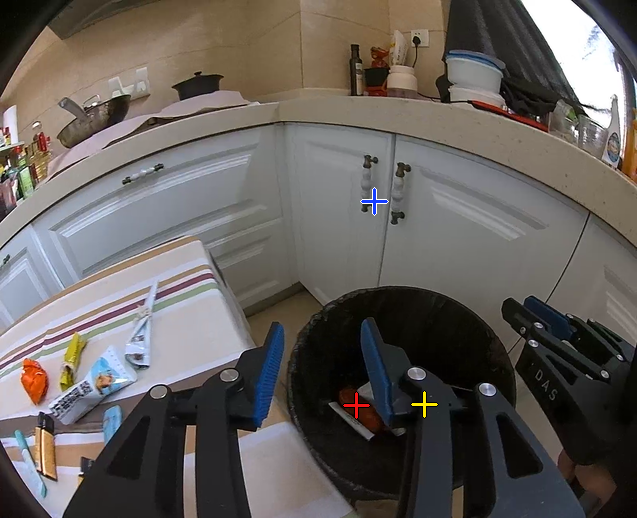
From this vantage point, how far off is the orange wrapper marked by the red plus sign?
The range from the camera to the orange wrapper marked by the red plus sign is 34.6cm.

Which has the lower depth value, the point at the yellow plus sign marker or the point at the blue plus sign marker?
Looking at the point at the yellow plus sign marker and the point at the blue plus sign marker, the camera sits closer to the point at the yellow plus sign marker.

